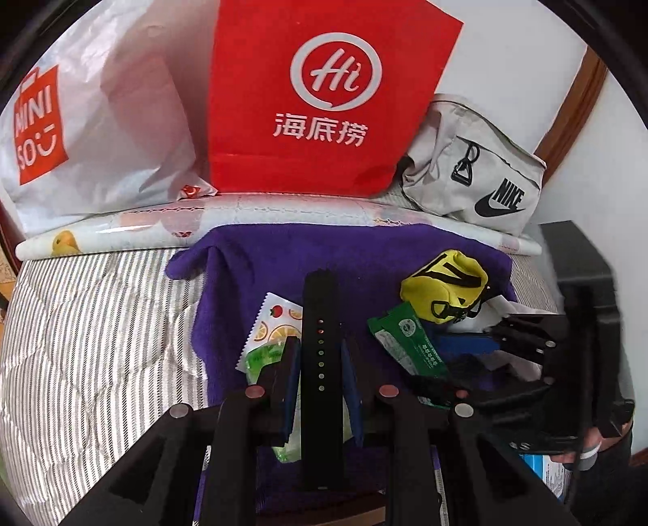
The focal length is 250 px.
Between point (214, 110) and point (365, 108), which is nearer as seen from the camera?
point (214, 110)

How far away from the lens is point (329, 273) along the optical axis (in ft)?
0.503

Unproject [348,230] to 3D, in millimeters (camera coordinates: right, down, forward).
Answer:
(25, -46, 223)

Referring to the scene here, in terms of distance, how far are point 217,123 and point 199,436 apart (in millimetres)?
247

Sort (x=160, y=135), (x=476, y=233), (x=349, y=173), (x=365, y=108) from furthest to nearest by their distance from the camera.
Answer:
1. (x=476, y=233)
2. (x=349, y=173)
3. (x=365, y=108)
4. (x=160, y=135)

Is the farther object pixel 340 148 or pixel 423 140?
pixel 423 140

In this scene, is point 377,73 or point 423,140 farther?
point 423,140

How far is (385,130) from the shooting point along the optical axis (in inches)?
8.98

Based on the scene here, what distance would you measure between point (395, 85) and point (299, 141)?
0.118 meters

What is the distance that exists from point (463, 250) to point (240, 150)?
278 mm

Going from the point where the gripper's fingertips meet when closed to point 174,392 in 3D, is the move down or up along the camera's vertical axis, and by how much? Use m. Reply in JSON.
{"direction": "down", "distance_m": 0.046}

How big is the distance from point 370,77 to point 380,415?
0.258 m

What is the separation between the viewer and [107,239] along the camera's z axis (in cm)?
16.5

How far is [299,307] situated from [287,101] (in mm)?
189

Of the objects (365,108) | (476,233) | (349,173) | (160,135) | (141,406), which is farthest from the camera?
(476,233)

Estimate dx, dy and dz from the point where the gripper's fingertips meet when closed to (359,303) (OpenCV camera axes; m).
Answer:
(0.035, -0.015, 0.089)

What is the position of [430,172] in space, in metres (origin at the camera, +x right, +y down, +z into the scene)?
(0.150, -0.148, 0.293)

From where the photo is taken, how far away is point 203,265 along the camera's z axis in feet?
0.605

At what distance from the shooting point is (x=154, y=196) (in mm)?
187

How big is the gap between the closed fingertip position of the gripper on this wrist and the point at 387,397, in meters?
0.060

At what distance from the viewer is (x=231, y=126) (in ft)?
0.645

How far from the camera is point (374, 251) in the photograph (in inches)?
9.32

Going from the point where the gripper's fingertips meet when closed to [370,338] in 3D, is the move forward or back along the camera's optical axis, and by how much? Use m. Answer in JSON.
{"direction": "forward", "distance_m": 0.071}

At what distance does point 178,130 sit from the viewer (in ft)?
0.596

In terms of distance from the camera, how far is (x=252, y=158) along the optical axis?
0.233 metres

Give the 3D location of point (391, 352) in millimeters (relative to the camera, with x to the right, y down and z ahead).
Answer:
(58, 58, 191)

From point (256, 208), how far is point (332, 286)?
0.111m
